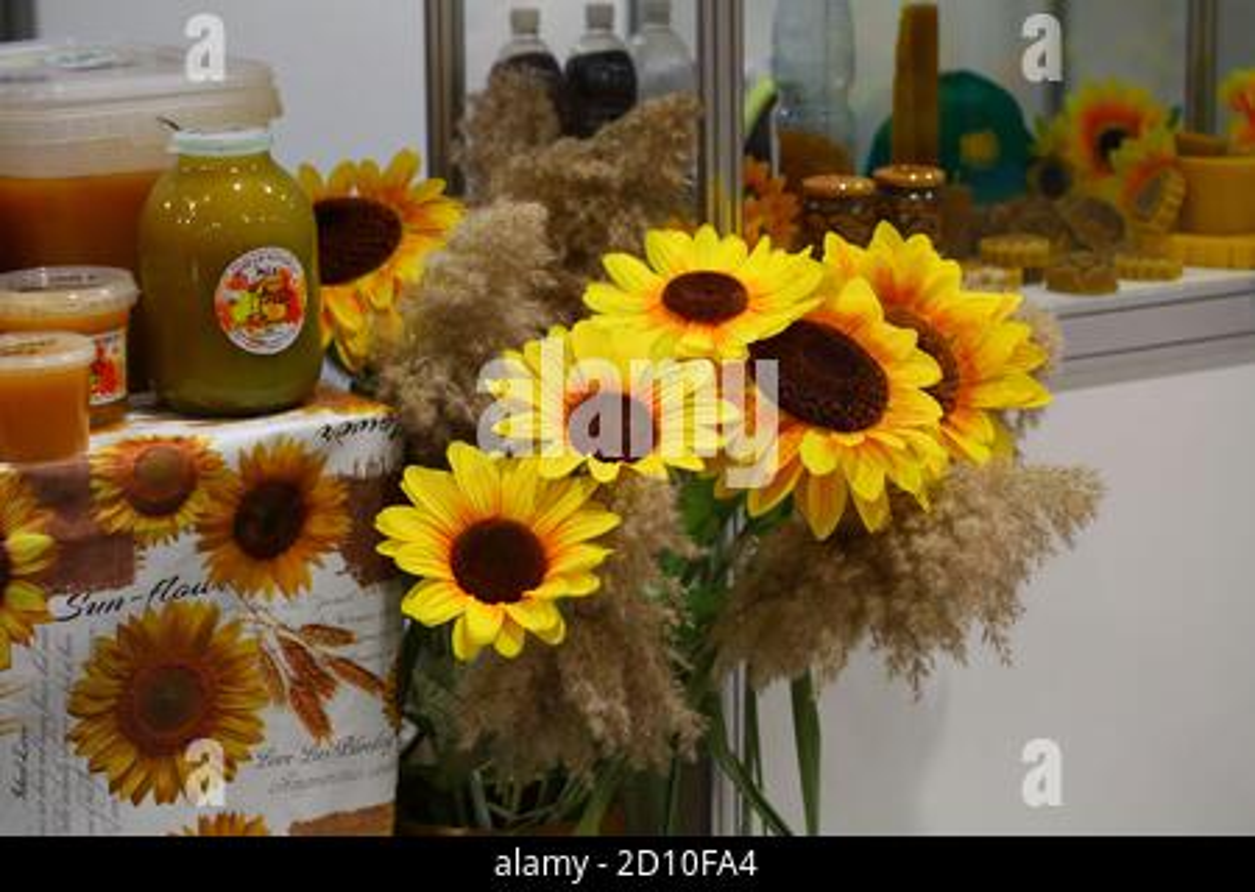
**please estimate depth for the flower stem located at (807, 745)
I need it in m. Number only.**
2.01

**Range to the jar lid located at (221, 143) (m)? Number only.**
1.87

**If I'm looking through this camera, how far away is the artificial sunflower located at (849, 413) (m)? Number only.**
1.87

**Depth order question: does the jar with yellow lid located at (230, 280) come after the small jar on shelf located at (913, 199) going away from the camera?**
no

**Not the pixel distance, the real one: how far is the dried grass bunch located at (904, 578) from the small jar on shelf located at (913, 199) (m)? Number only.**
0.45

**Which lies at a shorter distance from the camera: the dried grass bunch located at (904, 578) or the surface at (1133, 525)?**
dried grass bunch located at (904, 578)

